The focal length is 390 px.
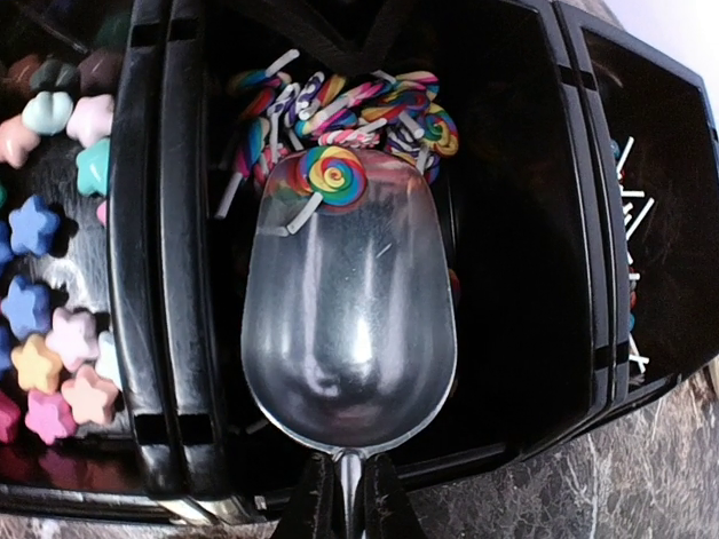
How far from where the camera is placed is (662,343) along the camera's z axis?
178mm

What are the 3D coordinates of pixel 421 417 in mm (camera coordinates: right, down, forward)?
(16, 38, 94)

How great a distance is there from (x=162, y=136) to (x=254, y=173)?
0.196ft

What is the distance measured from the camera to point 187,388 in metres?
0.071

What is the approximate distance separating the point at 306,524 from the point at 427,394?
0.160 ft

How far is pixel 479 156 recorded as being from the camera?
14.8 centimetres

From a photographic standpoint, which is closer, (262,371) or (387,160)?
(262,371)

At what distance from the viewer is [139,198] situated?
0.071 meters

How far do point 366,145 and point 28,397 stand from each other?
0.172 metres

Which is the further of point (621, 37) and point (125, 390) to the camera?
point (621, 37)

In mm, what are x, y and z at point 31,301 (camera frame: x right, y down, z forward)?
(-121, 12, 109)

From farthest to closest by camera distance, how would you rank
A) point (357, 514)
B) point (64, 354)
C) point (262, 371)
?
point (64, 354) → point (262, 371) → point (357, 514)

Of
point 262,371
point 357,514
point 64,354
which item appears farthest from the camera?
point 64,354

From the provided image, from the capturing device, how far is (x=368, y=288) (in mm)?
106

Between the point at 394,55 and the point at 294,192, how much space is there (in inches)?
2.77

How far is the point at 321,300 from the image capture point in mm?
103

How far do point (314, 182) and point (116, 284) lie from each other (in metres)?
0.063

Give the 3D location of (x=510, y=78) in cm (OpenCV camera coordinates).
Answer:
(5.5, -6.9, 12.3)

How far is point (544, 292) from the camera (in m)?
0.119

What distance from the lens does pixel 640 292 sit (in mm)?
194

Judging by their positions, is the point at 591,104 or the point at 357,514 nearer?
the point at 357,514

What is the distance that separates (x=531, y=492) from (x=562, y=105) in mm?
194

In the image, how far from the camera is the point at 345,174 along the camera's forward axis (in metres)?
0.113
